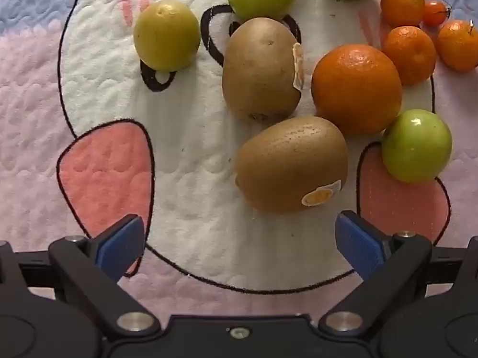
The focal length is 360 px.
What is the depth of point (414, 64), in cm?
21.6
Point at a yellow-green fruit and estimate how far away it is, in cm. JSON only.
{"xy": [166, 31], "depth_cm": 20.7}
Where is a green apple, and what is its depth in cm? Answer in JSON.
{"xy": [417, 143], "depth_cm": 19.1}
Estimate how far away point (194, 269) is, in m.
0.207
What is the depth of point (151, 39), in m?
0.209
